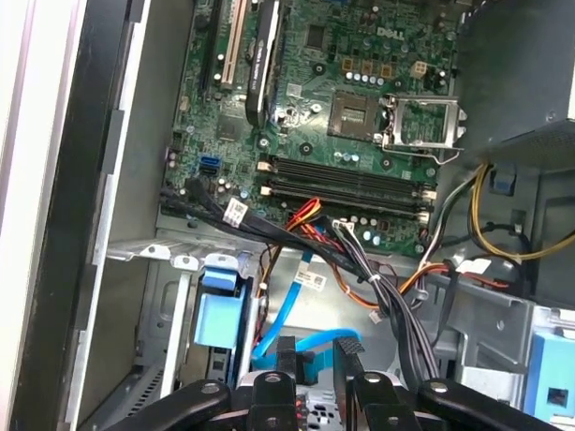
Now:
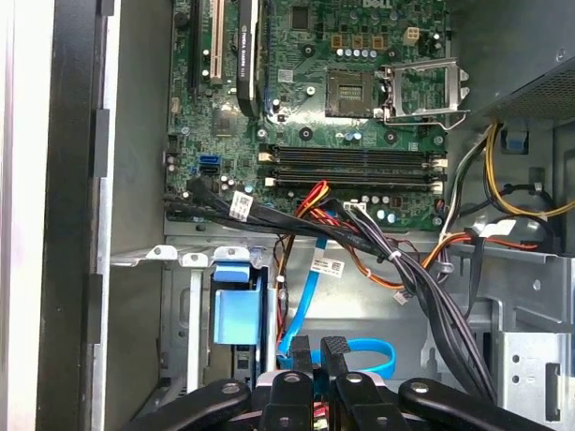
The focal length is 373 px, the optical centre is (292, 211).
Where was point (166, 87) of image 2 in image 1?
[177, 85]
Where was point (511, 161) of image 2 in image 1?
[496, 201]
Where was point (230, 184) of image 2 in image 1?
[227, 187]
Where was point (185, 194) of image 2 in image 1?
[182, 191]
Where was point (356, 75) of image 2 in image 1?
[361, 99]
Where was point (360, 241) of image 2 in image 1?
[343, 260]
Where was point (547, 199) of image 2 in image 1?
[525, 241]
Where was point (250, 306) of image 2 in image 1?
[232, 312]
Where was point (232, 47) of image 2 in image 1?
[246, 55]
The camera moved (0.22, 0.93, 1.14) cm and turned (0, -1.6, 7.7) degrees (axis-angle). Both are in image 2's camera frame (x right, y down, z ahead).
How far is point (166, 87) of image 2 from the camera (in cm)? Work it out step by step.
In image 1: (177, 85)
Lens distortion: small
With the camera's turn undone = (177, 85) rotated by (0, 1.6, -7.7) degrees = (173, 102)
Parallax in y = 102 - 87 = 15 px
Pixels from centre = 102 - 211 = -109 px
Depth = (focal length * move down - pixels from centre * move ahead) / parallax = (373 * 0.93 - (-109) * 1.14) / 15 = (346.89 - (-124.26)) / 15 = 471.15 / 15 = 31.4 cm
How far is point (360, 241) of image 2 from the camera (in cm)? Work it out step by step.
In image 1: (343, 260)
Lens distortion: small
With the camera's turn undone = (343, 260) rotated by (0, 1.6, -7.7) degrees = (360, 252)
Parallax in y = 252 - 241 = 11 px
Pixels from centre = 252 - 211 = 41 px
Depth = (focal length * move down - pixels from centre * move ahead) / parallax = (373 * 0.93 - 41 * 1.14) / 11 = (346.89 - 46.74) / 11 = 300.15 / 11 = 27.3 cm
